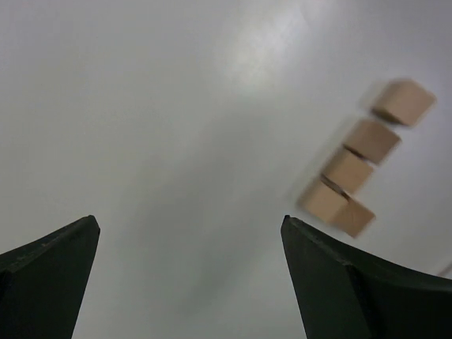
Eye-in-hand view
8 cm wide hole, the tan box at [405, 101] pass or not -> Yes.
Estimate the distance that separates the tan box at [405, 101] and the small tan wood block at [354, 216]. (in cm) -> That's roughly 10 cm.
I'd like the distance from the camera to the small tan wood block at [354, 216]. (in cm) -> Roughly 28 cm.
